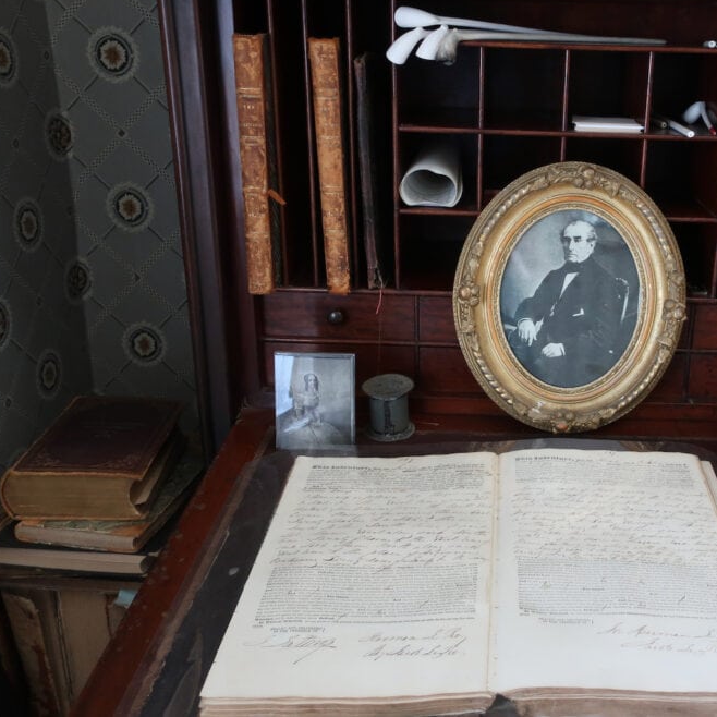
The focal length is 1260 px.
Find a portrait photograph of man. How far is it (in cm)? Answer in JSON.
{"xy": [569, 298], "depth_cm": 144.7}
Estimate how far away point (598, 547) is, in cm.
124.3
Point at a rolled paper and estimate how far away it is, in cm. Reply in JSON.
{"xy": [433, 177], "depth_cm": 146.4}
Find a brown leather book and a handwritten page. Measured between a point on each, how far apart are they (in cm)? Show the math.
Brown leather book: pixel (255, 158), depth ≈ 135.8 cm
Handwritten page: pixel (623, 580), depth ≈ 120.0 cm
Gap across the image ≈ 57.1 cm
Depth gap = 135.8 - 120.0 = 15.8 cm
Straight-line distance = √(gap across the image² + depth gap²) = √(57.1² + 15.8²) = 59.2 cm
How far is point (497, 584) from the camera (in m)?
1.193
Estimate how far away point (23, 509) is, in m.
1.436
